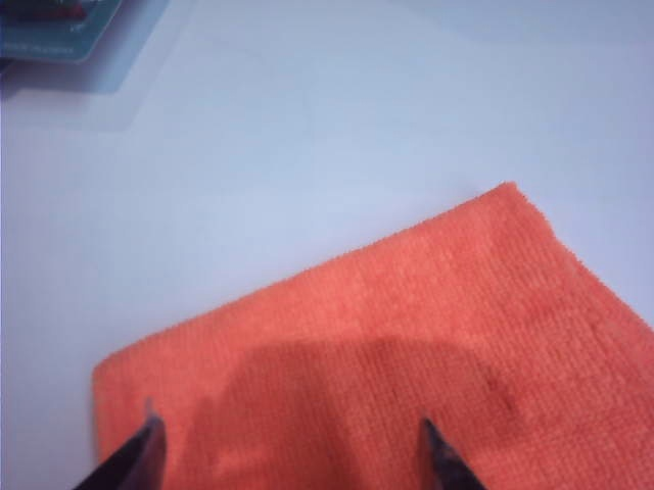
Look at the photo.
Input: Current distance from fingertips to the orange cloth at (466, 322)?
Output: ~2.9 inches
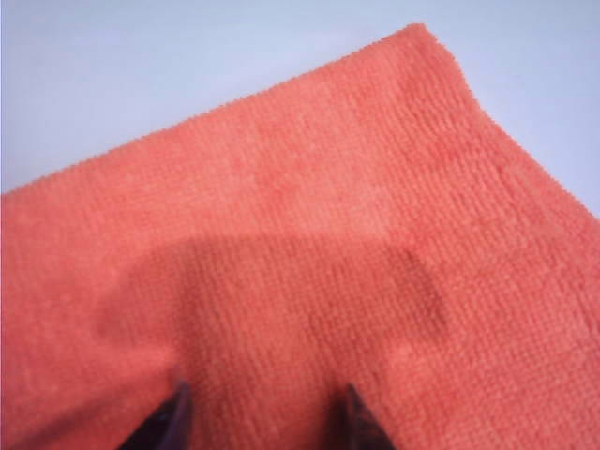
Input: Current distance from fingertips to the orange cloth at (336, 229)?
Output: ~1.8 inches
